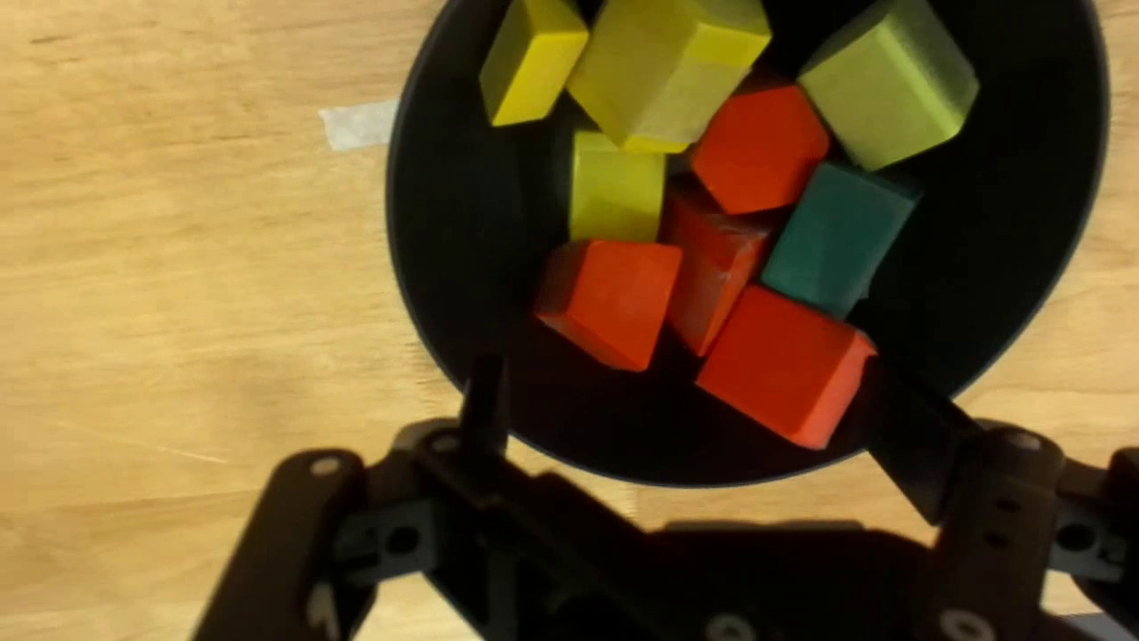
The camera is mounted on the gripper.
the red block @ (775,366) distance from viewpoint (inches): 7.8
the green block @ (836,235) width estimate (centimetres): 2.8
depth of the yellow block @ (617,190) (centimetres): 19.9
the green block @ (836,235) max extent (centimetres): 4.1
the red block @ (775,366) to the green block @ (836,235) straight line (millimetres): 42
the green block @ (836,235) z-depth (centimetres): 18.8
